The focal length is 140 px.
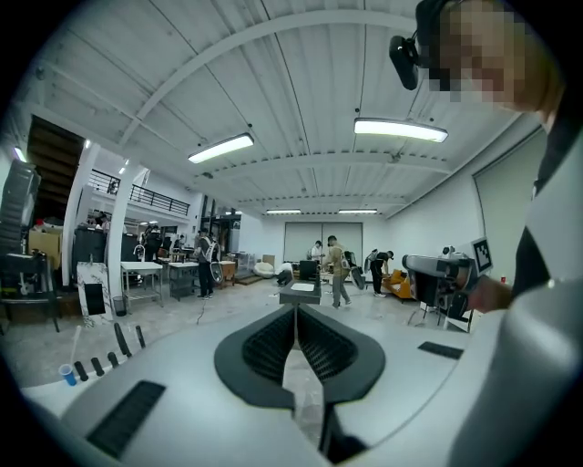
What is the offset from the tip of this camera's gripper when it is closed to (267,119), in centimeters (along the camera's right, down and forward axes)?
(-36.1, -157.7, 140.1)

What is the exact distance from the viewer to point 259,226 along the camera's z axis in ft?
18.860

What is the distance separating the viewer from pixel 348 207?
454.4cm

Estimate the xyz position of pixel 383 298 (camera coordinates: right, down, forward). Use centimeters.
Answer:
(246.8, 177.0, 319.7)

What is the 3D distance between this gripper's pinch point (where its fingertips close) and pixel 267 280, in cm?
569.3

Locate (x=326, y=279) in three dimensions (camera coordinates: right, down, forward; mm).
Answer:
(1380, 1918, 5603)

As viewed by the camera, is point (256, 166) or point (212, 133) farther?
point (256, 166)

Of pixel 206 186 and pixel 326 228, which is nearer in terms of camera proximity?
pixel 206 186

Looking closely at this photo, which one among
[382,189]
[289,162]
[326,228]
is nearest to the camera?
[289,162]

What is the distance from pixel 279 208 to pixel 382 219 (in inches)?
156.67

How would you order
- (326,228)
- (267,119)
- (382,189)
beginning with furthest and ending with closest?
1. (326,228)
2. (382,189)
3. (267,119)

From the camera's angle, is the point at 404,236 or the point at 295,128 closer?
the point at 295,128

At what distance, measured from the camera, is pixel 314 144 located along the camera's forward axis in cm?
196.3

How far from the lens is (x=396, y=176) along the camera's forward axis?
2.514 meters

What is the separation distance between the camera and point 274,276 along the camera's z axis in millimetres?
5762

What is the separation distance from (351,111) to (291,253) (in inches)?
189.06

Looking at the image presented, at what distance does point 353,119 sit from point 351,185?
2.015m

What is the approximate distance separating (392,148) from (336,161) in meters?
0.967

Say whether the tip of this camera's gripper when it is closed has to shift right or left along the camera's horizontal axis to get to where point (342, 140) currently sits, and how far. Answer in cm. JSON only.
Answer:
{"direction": "right", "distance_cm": 72.7}

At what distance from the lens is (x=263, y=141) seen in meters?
1.931

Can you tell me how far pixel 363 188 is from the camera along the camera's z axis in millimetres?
3344

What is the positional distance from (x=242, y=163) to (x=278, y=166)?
78.1 centimetres

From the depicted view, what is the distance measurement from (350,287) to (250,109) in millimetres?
5442

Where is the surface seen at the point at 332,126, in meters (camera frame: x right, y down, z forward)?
(0.517, -1.470, 1.561)

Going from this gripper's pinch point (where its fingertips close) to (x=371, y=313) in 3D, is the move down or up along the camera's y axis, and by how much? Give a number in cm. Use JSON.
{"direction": "down", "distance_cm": 159.1}

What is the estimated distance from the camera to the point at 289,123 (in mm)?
1576

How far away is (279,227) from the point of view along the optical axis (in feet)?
18.270
